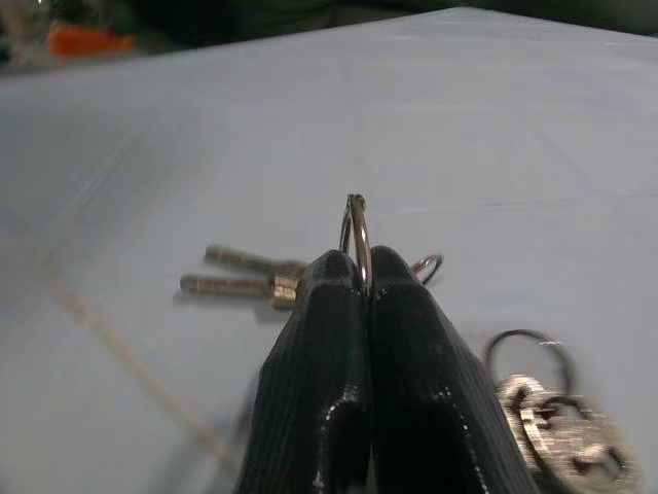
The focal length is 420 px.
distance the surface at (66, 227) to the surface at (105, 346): 5.6 cm.
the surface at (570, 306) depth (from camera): 12.6 cm.
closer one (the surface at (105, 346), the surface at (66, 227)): The surface at (105, 346).
